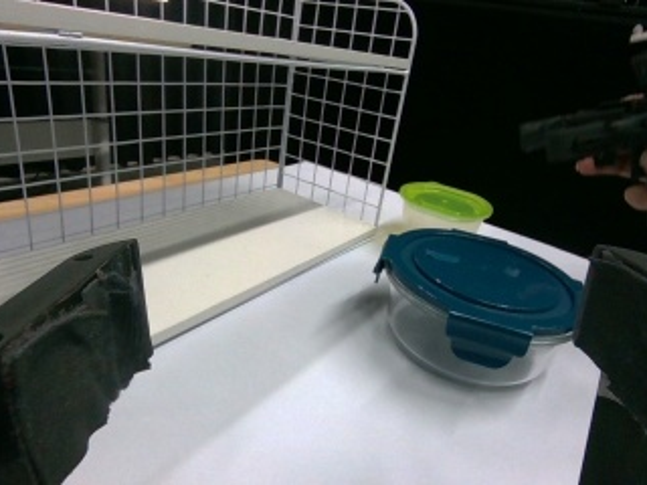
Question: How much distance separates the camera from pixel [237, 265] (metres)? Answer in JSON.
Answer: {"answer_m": 0.387}

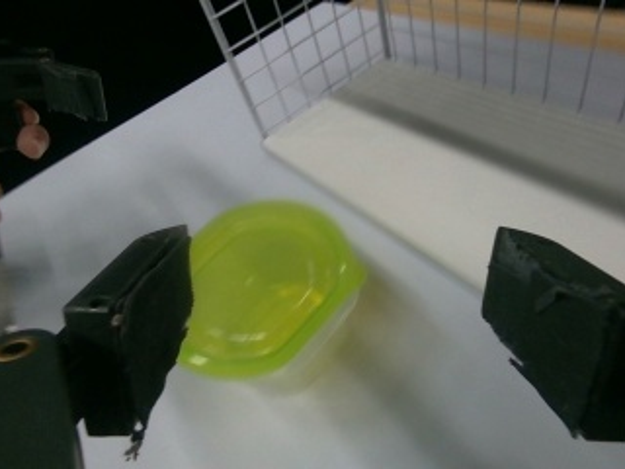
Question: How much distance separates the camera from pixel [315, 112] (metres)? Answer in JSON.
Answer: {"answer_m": 0.383}

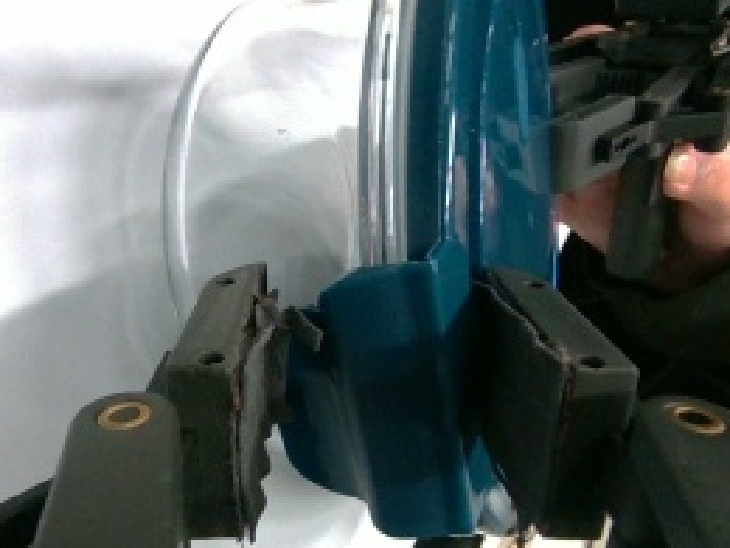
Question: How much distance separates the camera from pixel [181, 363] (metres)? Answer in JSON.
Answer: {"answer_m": 0.076}

